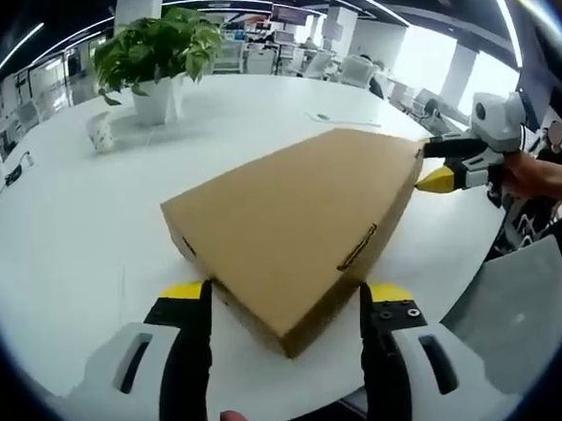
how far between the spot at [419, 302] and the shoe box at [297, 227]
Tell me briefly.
It's about 25.1 centimeters.

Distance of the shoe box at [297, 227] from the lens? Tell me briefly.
11.7 centimeters, roughly.

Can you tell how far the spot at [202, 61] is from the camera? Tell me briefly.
It's about 34.3 centimeters away.

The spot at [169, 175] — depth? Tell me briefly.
Around 31.3 centimeters.

